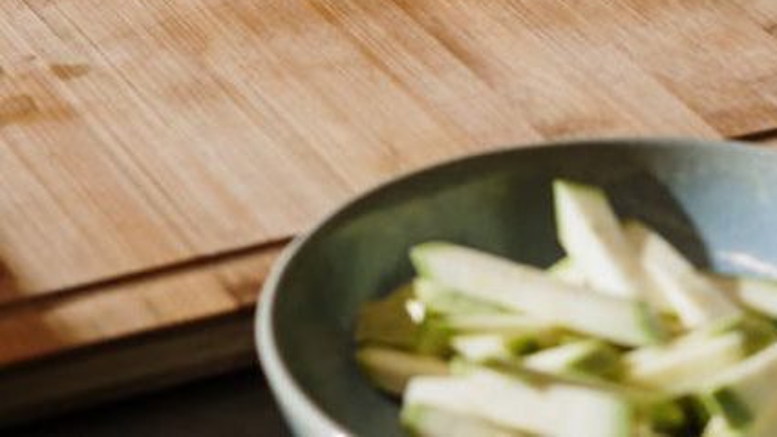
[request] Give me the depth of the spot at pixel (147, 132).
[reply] 102.1 centimetres
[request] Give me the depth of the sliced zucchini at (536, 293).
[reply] 88.2 centimetres
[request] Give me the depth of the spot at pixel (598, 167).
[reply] 94.0 centimetres
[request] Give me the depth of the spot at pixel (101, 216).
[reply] 98.3 centimetres
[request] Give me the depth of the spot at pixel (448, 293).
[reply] 88.5 centimetres
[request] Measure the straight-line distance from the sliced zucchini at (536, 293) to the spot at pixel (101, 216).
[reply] 16.1 centimetres
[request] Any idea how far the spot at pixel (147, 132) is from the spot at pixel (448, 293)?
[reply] 16.8 centimetres
